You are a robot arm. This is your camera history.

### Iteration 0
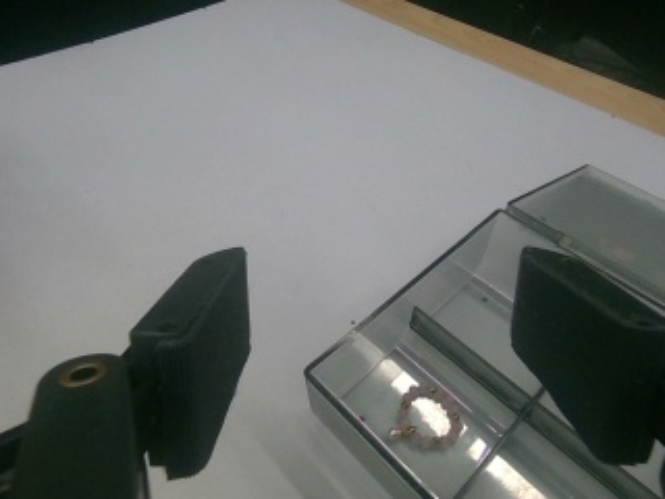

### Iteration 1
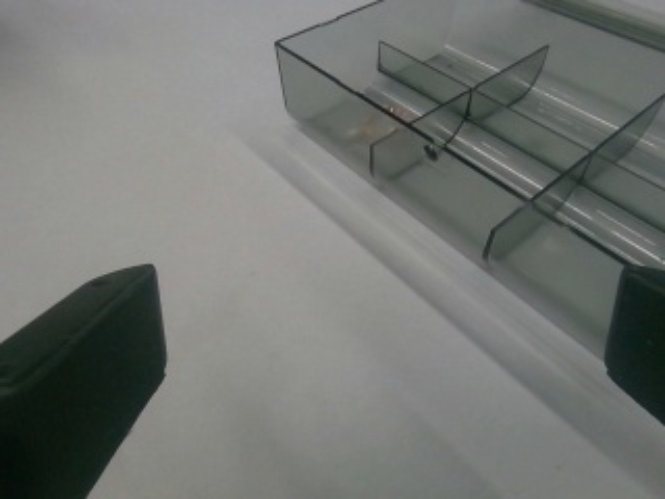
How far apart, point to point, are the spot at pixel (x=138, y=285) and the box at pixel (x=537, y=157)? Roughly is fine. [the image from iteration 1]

Around 174 mm.

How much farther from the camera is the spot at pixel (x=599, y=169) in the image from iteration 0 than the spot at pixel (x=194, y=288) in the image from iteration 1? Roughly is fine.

126 mm.

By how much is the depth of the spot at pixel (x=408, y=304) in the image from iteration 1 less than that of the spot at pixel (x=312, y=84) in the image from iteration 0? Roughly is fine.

225 mm.

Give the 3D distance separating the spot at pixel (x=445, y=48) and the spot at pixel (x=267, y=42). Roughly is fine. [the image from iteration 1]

Around 111 mm.

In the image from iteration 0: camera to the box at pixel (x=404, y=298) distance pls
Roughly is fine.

Around 183 mm.

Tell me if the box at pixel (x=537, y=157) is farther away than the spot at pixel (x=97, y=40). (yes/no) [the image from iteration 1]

No.

